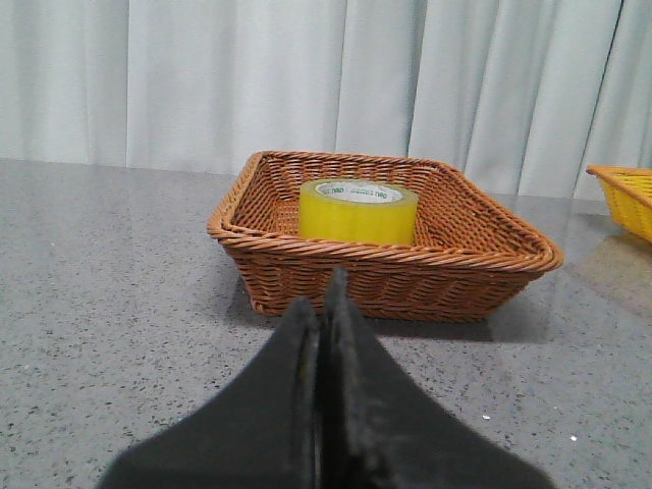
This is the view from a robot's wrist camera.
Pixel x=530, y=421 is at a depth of 271 millimetres.
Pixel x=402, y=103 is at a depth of 768 millimetres.
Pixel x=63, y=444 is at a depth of 228 millimetres.
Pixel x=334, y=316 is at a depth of 103 millimetres.
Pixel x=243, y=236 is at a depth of 312 millimetres.
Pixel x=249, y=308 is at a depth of 366 millimetres.
